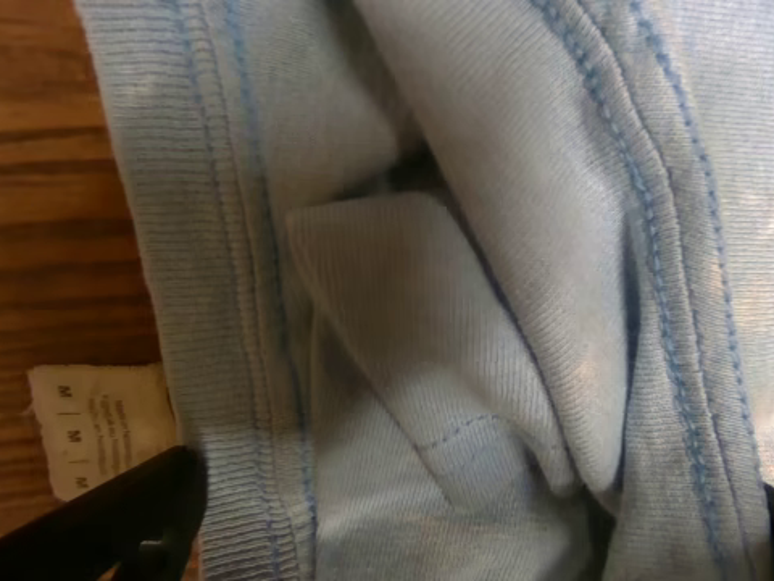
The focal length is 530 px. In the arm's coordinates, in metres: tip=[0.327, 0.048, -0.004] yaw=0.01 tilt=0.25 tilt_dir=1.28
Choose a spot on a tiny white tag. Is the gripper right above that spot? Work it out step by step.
Tiny white tag: pixel (100, 405)
Going straight down, the gripper lands at: (443, 476)
Gap right in the image ≈ -0.060 m
Gap up in the image ≈ 0.013 m
Image right, in the arm's axes = (cos(yaw), sin(yaw)) = (cos(0.01), sin(0.01)) = (1.000, 0.010)
Image up, in the arm's axes = (-sin(yaw), cos(yaw)) = (-0.010, 1.000)
Move = gap right × image right + gap up × image up = -0.060 × (1.000, 0.010) + 0.013 × (-0.010, 1.000) = (-0.060, 0.012) m
Target = tip + move = (0.327, 0.048) + (-0.060, 0.012) = (0.267, 0.060) m
Length of the move = √((-0.060)² + 0.012²) = 0.061 m
Lined up (within 0.02 m)? 0.061 ≥ 0.02, so no
